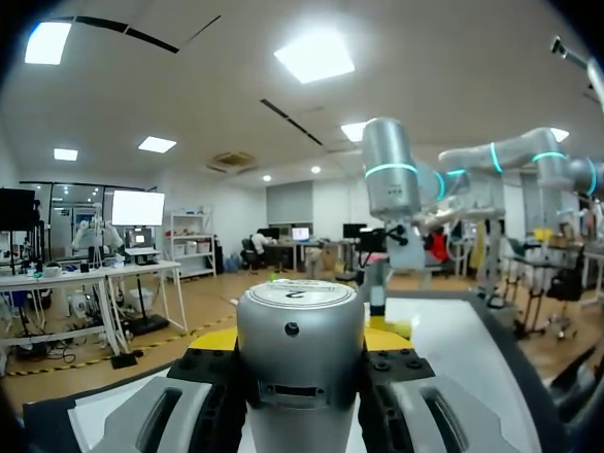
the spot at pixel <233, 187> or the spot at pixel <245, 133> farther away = spot at pixel <233, 187>
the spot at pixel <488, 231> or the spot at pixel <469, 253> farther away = spot at pixel <469, 253>
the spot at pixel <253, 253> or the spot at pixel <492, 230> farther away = spot at pixel <253, 253>
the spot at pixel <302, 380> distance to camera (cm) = 6
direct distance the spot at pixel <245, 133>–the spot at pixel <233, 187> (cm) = 254
